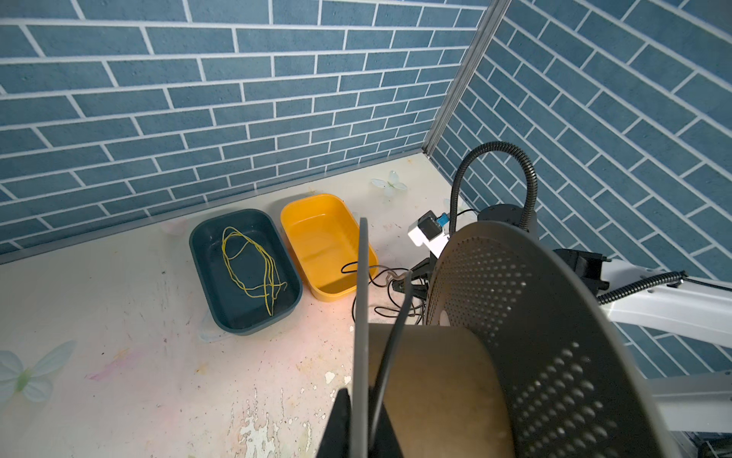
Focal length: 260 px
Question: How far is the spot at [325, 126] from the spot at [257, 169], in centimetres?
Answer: 20.4 centimetres.

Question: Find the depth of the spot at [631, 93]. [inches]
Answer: 20.1 inches.

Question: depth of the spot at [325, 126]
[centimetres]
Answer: 67.0 centimetres.

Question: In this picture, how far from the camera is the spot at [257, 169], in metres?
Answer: 0.665 metres.

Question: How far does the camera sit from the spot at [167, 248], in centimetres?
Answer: 55.6 centimetres.

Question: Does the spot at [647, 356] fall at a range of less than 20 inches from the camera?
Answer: No.

